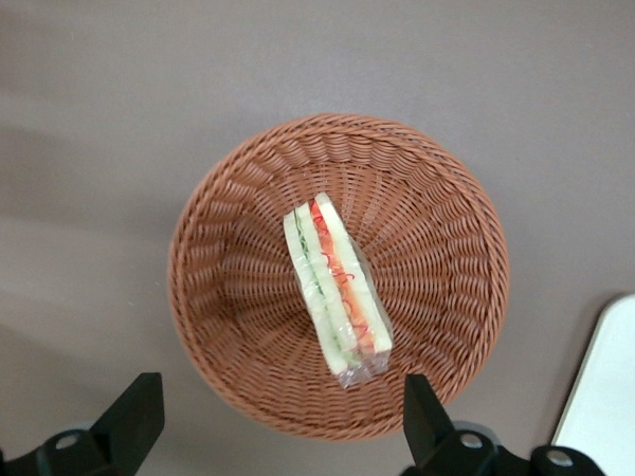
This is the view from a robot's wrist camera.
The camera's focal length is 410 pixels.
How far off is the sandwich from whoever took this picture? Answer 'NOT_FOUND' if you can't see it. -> Its depth is about 30.4 cm.
